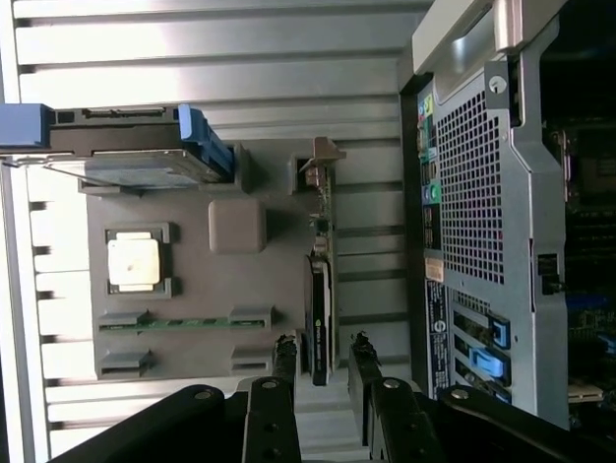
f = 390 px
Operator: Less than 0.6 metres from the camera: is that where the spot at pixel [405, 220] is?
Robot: yes
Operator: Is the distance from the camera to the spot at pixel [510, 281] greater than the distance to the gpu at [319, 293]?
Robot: no
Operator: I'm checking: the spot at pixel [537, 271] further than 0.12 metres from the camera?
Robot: yes
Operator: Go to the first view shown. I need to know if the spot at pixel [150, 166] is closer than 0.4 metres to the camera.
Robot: yes
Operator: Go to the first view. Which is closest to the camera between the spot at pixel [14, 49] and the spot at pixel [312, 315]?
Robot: spot at pixel [312, 315]
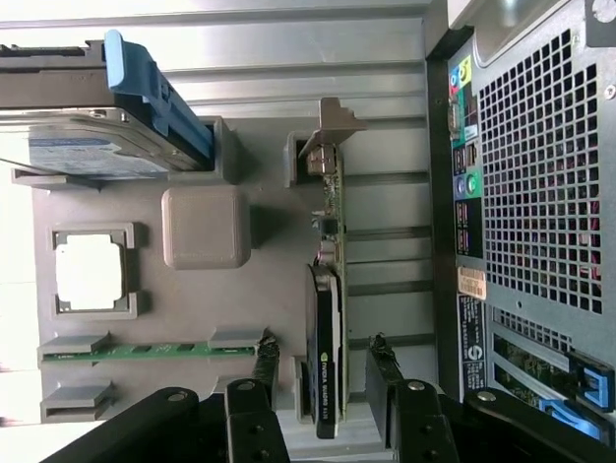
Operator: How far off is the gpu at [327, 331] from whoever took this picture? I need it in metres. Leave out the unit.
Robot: 0.20
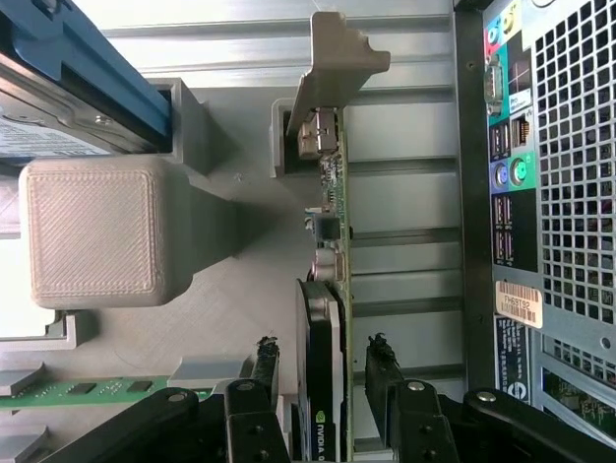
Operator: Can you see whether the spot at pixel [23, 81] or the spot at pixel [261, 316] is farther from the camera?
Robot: spot at pixel [261, 316]
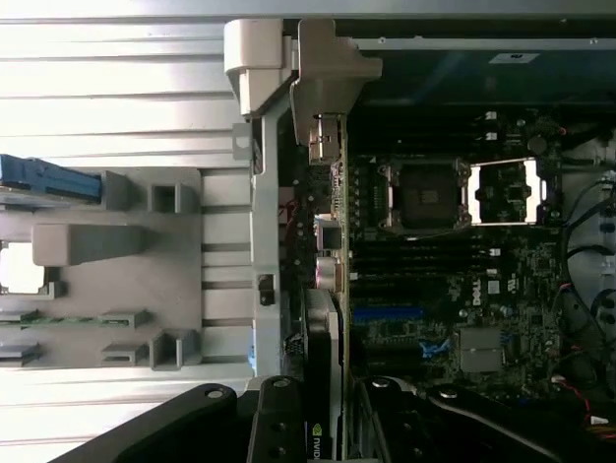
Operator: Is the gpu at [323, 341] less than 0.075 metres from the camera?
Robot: no
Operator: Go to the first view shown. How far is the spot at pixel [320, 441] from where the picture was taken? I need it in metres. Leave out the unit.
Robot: 0.36
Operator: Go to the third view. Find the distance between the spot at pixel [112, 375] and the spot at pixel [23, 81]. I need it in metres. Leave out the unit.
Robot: 0.17
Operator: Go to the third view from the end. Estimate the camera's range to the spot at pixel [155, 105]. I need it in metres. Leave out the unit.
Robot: 0.13
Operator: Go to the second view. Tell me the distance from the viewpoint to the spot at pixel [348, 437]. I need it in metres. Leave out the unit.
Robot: 0.29
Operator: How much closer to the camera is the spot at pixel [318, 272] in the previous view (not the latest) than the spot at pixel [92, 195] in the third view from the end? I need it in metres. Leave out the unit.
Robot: 0.12
